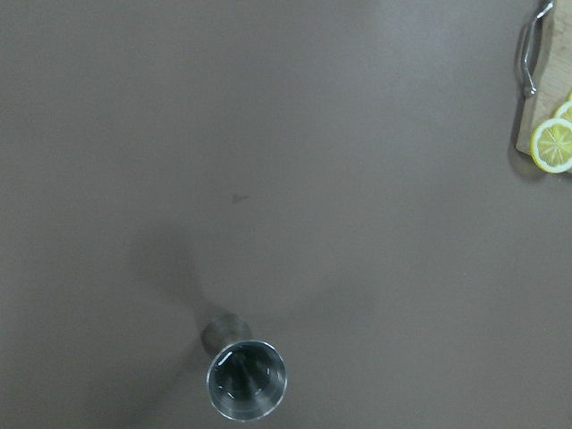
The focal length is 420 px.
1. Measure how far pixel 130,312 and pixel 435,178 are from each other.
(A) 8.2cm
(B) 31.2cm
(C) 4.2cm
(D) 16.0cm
B
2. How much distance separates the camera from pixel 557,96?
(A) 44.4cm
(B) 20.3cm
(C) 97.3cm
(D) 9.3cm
A
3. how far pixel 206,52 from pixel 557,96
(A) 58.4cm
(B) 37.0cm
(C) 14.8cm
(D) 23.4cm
B
